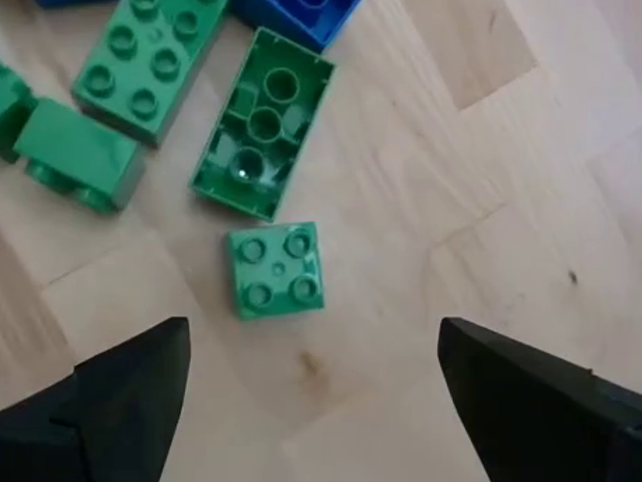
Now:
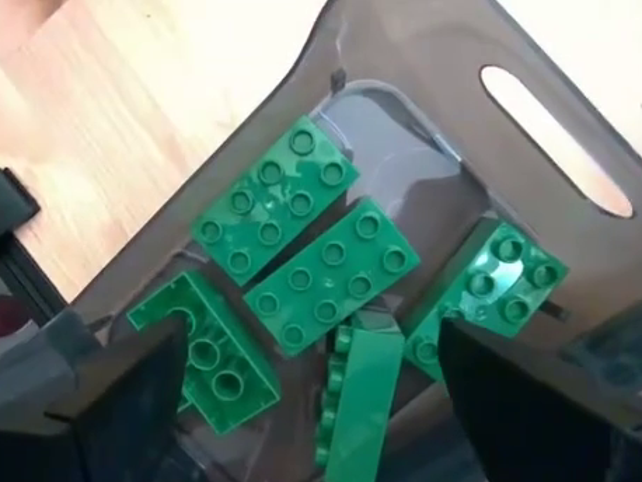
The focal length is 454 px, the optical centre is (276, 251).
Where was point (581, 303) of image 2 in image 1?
out of view
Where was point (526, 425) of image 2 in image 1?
on the gripper
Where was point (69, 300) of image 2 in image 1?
out of view
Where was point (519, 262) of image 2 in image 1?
out of view
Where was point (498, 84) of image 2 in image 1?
out of view
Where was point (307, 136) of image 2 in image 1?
out of view
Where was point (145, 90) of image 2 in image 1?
out of view
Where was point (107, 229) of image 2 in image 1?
out of view
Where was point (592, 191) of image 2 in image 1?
out of view
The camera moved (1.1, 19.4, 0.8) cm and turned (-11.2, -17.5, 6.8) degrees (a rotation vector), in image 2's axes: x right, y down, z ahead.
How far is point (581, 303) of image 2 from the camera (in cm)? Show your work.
In image 1: out of view, so can't triangulate
Estimated depth ≈ 18.8 cm
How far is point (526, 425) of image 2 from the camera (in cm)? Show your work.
In image 1: it moves with the camera, so can't triangulate
Estimated depth ≈ 7.5 cm
